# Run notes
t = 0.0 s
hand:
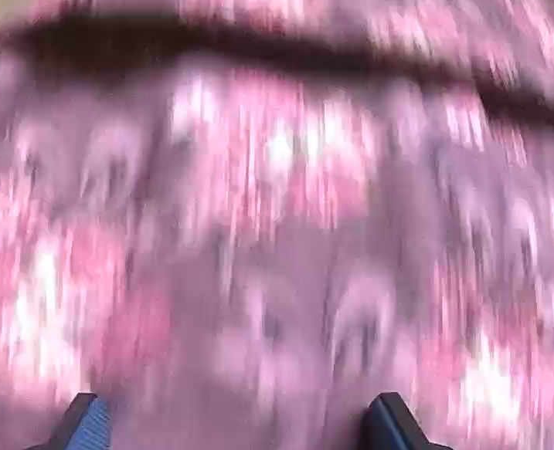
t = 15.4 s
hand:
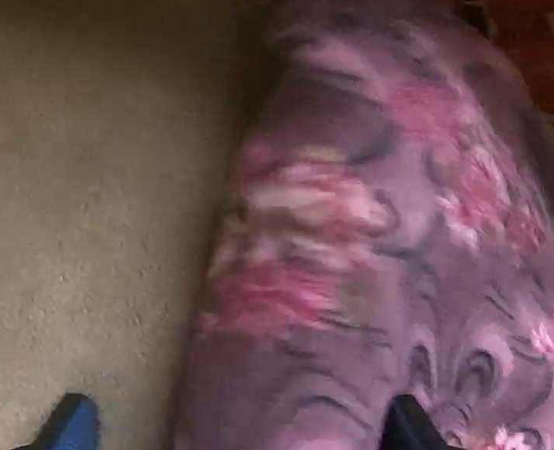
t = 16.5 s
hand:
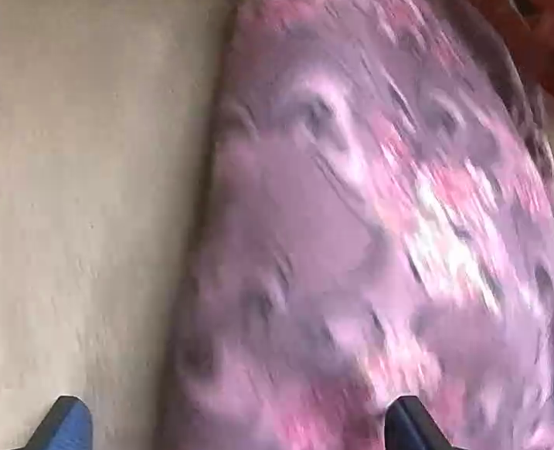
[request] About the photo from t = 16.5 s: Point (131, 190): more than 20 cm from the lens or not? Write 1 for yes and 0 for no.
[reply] 0
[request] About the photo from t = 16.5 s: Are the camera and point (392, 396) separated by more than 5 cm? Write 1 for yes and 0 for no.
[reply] 1
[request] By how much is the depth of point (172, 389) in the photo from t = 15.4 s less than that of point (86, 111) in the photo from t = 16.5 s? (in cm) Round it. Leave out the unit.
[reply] 2
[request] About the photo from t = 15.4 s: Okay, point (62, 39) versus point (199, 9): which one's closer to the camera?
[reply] point (62, 39)
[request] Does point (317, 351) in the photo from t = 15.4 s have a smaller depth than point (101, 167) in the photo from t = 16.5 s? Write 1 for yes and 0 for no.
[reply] 1
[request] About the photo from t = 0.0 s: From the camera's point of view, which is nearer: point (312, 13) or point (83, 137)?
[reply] point (83, 137)
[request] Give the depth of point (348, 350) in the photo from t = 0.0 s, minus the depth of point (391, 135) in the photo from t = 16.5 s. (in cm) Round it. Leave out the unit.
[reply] -3
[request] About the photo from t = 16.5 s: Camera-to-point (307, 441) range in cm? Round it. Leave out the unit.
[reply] 11
